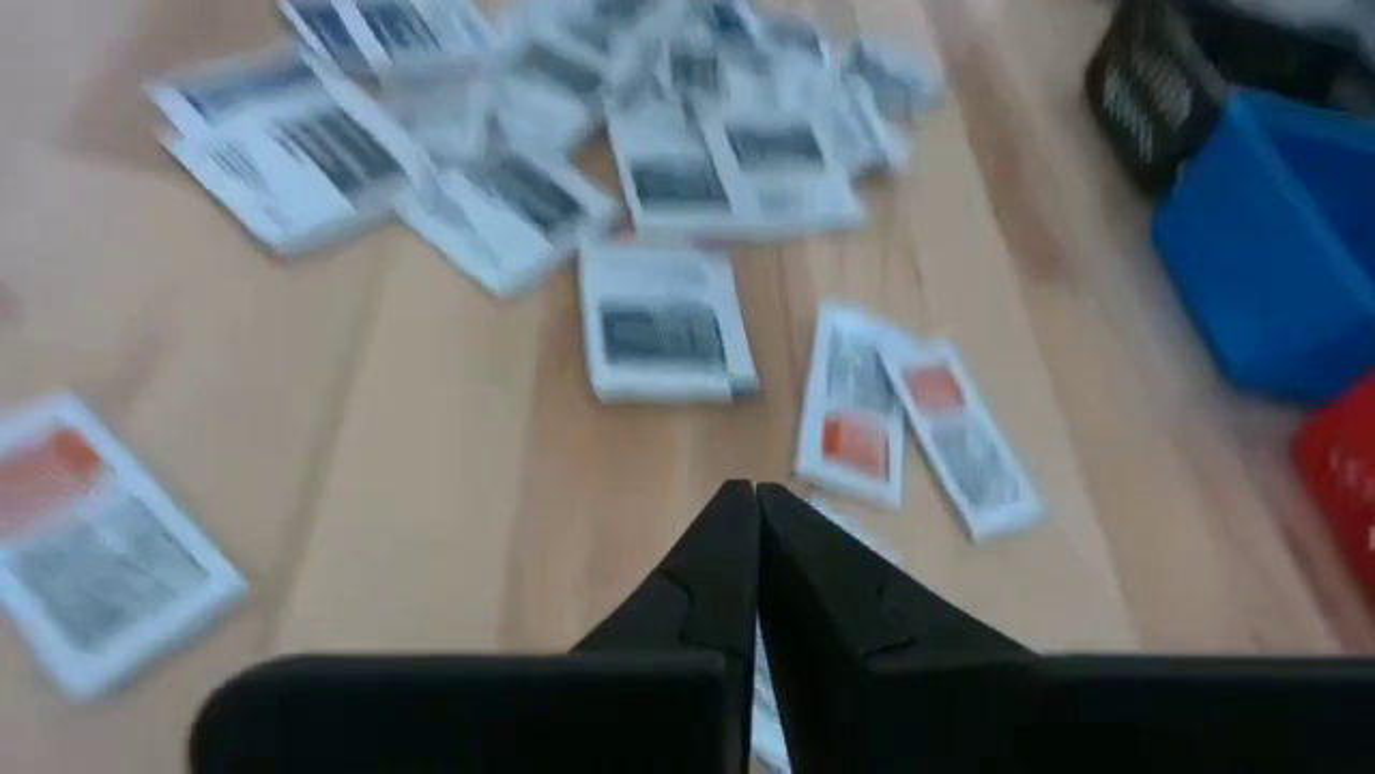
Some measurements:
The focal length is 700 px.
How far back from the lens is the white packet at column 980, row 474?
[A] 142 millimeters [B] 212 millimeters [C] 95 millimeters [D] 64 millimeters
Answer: B
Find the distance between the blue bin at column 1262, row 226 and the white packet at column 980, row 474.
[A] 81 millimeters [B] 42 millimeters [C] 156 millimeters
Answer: C
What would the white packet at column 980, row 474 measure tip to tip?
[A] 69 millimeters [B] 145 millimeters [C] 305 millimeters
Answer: A
